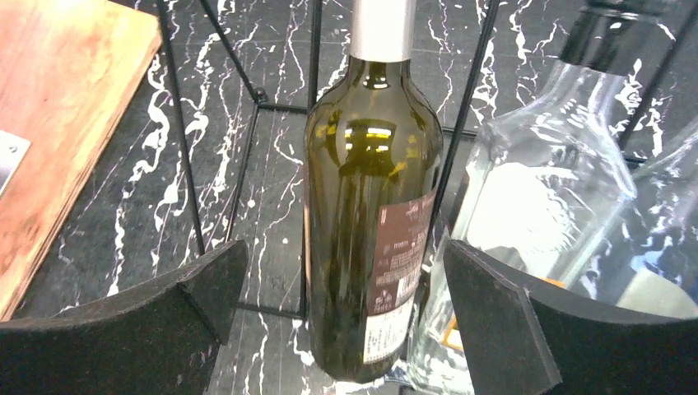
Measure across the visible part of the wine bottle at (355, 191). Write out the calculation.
Real size ~ 6.8 cm
Opposite edges: (306, 191), (435, 191)
Size in the image = 435 - 306 = 129 px
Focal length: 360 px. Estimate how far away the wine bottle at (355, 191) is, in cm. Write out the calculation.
Distance from the camera = focal length * real size / size in the image = 360 * 6.8 / 129 = 19.0 cm
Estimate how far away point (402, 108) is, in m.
0.165
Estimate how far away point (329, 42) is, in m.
0.370
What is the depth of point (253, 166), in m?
0.346
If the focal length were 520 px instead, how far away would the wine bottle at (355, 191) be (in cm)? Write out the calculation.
Distance from the camera = focal length * real size / size in the image = 520 * 6.8 / 129 = 27.4 cm
